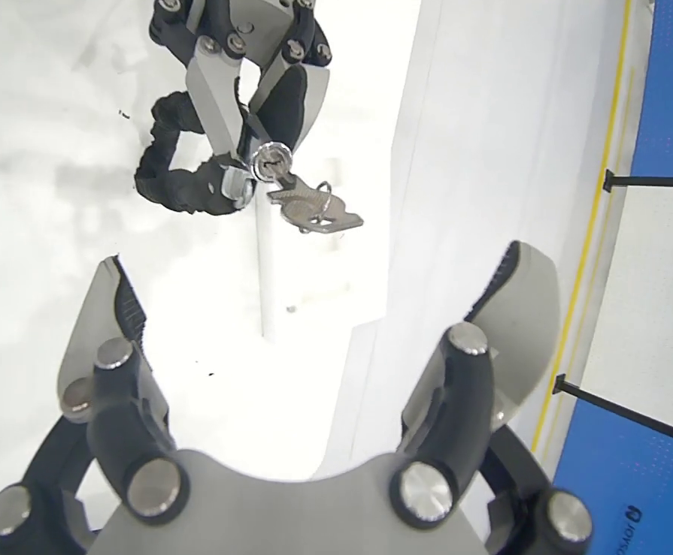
Question: what's the real distance the spot at 47,334 to the spot at 383,37
Use centimeters.
Answer: 60

Question: From the camera, how far is the spot at 96,42? Use centimeters.
Answer: 32

Question: Tell me the depth offset from the spot at 92,110 to the spot at 183,158. Use centimeters.
Answer: 7

Question: ok so the spot at 403,233 and the spot at 47,334, which one is further away from the camera in this shot
Answer: spot at 403,233

Question: Depth to the spot at 372,224, please. Use centimeters.
Answer: 55

Question: Guess how far the spot at 383,37 is from the lens. Use centimeters.
Answer: 51

Question: I'd like to know the distance between the spot at 403,233 and the spot at 372,224. Use centimeters.
Answer: 97

